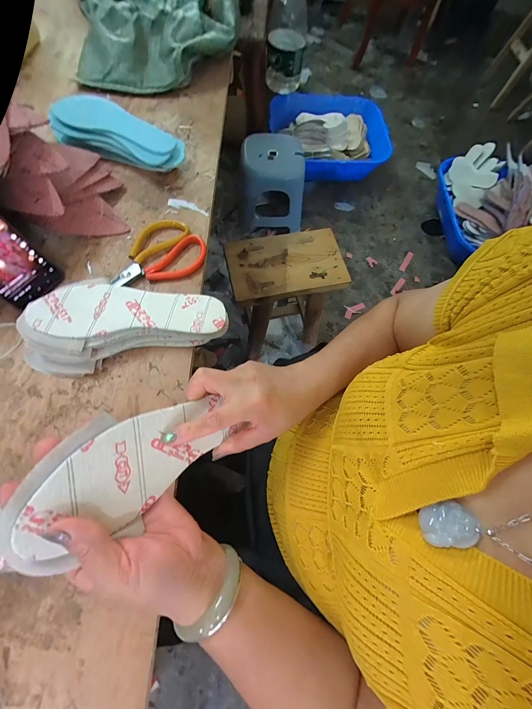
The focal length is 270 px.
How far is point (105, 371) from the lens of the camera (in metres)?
0.351

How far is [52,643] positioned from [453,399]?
1.373 ft

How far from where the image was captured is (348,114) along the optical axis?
1419 millimetres

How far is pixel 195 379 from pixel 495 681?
253 millimetres

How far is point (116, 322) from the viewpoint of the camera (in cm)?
33.4

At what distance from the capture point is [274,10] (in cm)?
150.4

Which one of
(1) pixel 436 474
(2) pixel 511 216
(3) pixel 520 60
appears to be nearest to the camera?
(1) pixel 436 474

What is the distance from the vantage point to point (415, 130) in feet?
5.475

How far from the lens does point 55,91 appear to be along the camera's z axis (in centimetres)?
53.6

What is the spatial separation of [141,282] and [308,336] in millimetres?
701

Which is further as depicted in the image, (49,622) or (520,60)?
(520,60)

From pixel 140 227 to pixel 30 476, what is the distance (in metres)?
0.386

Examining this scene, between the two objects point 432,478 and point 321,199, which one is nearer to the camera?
point 432,478

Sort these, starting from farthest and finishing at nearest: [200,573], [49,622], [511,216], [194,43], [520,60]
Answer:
[520,60] > [511,216] > [194,43] > [49,622] > [200,573]

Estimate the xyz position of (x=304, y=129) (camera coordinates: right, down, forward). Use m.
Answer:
(0.200, -1.157, 1.390)

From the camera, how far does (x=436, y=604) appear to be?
16.0 centimetres

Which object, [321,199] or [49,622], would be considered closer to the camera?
[49,622]

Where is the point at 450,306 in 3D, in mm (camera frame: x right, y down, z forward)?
(160, -41, 234)

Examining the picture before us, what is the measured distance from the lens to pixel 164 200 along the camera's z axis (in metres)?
0.461

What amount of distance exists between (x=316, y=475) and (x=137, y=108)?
0.731 metres

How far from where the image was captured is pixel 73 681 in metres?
0.249

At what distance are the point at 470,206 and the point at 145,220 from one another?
147.5 cm

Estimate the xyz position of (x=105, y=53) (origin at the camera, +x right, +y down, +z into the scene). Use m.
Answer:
(-0.311, -0.585, 0.525)
